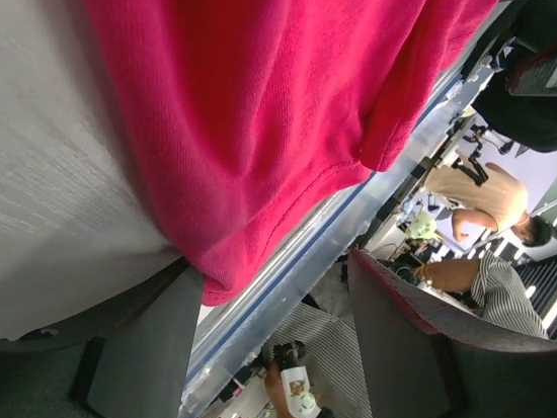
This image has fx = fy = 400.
Which one is more in the foreground, point (447, 377) or point (463, 151)? -> point (447, 377)
What's the distance from my viewpoint to point (400, 353)? -> 8.5 centimetres
Which of these two is further from the camera: point (43, 165), point (397, 136)? -> point (397, 136)
Taking 9 centimetres as the threshold, is point (98, 116) beyond it from the camera? Return a boolean. -> false
Distance, point (400, 353) to point (98, 116)? -> 7.6 centimetres
